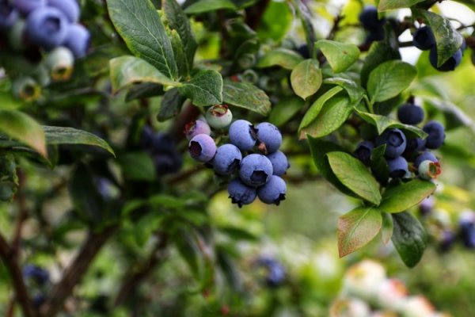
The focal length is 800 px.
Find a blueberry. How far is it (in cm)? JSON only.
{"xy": [47, 28], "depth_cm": 33.1}
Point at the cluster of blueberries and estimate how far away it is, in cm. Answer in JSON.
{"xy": [241, 155], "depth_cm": 38.7}
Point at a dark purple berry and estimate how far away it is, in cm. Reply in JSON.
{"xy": [256, 169], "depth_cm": 37.9}
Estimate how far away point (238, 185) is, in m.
0.392
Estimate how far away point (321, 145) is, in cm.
41.8
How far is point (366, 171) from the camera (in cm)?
41.0
